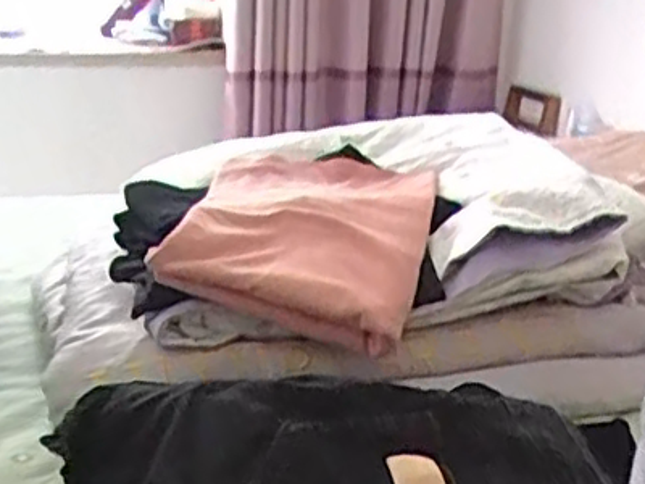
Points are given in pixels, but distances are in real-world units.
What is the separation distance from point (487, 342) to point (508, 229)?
114 millimetres

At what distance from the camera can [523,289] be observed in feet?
2.92

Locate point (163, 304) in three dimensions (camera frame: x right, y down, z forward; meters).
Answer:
(-0.147, 0.057, 0.827)

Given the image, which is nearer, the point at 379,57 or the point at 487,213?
the point at 487,213

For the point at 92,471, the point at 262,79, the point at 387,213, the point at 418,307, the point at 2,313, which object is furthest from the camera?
the point at 262,79

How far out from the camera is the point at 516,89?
276.8 centimetres

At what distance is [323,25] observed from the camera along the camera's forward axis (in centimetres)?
253.6

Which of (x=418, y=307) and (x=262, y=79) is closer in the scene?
(x=418, y=307)

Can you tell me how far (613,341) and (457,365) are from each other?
17.8 cm

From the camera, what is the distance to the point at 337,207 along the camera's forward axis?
0.96 meters

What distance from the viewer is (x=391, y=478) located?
0.63 m

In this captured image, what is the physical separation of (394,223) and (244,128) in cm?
148.6

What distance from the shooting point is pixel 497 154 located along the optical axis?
109.0cm

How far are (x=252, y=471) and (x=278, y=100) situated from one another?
6.371 ft

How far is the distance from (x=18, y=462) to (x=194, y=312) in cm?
19.9

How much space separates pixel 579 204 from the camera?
88.1 centimetres

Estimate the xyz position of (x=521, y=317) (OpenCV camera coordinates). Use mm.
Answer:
(201, 76, 911)

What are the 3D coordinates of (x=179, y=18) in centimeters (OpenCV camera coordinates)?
(-43.1, -67.5, 269.9)

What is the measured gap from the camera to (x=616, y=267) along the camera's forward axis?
0.89 metres

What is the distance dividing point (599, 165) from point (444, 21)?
115.1cm

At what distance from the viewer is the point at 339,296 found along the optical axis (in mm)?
800

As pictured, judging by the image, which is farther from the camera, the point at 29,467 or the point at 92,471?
the point at 29,467

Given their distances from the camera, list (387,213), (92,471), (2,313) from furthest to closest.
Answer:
(2,313), (387,213), (92,471)
